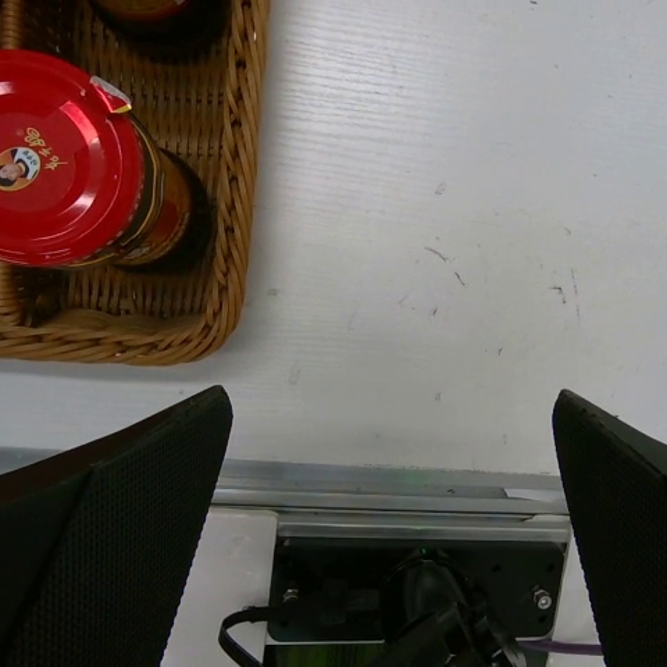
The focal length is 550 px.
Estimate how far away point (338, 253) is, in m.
0.330
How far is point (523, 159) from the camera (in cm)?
34.0
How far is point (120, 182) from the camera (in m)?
0.172
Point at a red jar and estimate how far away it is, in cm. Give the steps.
Location: (71, 186)
Edge pixels: (84, 72), (84, 264)
Span in the image = 264 − 72 = 192 px
Real span ≈ 5.9 cm
Distance = focal length × real span / span in the image = 550 × 5.9 / 192 = 16.9 cm
